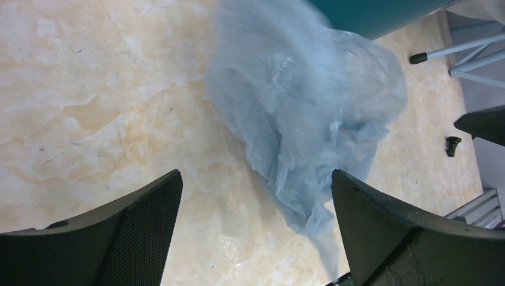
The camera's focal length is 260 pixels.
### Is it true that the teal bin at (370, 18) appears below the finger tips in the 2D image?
No.

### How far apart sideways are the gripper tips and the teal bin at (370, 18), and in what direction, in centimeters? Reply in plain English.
The TCP must translate sideways to align with the teal bin at (370, 18), by 11.3 cm to the right.

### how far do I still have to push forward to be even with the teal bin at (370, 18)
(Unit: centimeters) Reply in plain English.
The forward distance from the fingertips along the gripper's pointing direction to the teal bin at (370, 18) is 17.7 cm.

